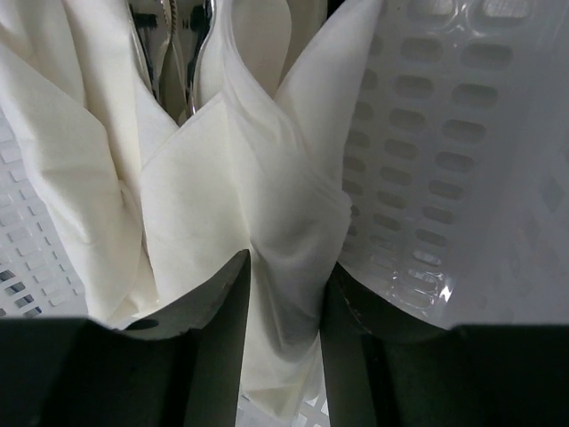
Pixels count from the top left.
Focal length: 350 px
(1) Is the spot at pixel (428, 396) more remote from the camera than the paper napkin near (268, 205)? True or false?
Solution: False.
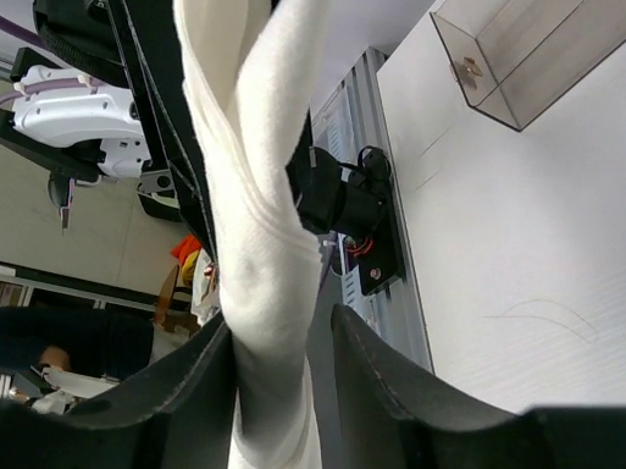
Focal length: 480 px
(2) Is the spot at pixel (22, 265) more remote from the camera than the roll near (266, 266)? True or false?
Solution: True.
